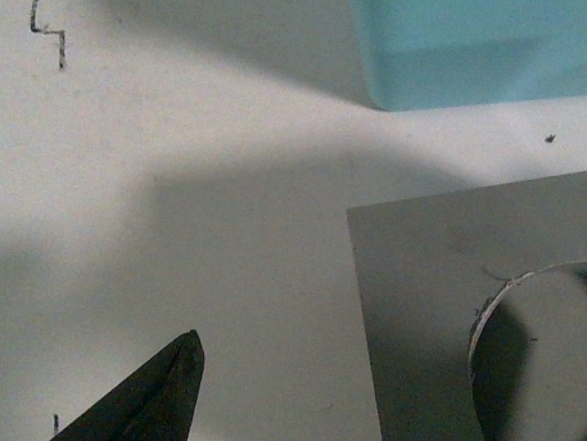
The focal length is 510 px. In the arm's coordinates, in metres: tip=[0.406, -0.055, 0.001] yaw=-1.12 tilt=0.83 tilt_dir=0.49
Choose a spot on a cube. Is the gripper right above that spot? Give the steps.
Cube: at (443, 248)
Going straight down, the gripper lands at: (396, 340)
Offset right in the image ≈ 0.010 m
Offset up in the image ≈ 0.018 m
Image right, in the arm's axes = (cos(yaw), sin(yaw)) = (cos(-1.12), sin(-1.12)) = (0.436, -0.900)
Image up, in the arm's axes = (-sin(yaw), cos(yaw)) = (0.900, 0.436)
Move = offset right × image right + offset up × image up = 0.010 × (0.436, -0.900) + 0.018 × (0.900, 0.436) = (0.021, -0.001) m
New position = tip + move = (0.406, -0.055) + (0.021, -0.001) = (0.427, -0.056) m
Length of the move = √(0.021² + (-0.001)²) = 0.021 m
Lined up (within 0.02 m)? 0.021 ≥ 0.02, so no
